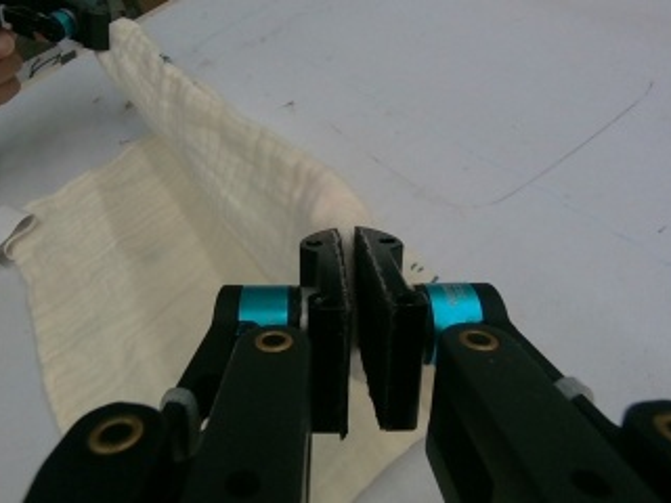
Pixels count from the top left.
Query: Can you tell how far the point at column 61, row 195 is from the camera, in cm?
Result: It's 31.8cm away.
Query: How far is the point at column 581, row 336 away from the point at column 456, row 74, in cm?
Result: Around 18.9cm.
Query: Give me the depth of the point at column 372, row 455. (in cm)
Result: Maybe 16.4cm.
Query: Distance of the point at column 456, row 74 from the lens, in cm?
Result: 29.6cm or so.
